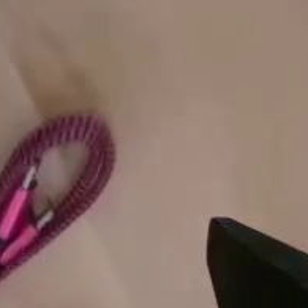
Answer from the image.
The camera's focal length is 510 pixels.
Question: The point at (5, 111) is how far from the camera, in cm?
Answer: About 14.9 cm from the camera.

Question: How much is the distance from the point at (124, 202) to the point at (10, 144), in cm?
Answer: Best guess: 4.2 cm.

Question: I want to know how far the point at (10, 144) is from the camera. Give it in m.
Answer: Looks like 0.153 m.

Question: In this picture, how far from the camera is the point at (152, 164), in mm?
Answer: Close to 165 mm.

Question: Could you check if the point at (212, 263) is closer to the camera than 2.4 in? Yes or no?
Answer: No

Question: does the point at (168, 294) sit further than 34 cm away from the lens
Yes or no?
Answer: No

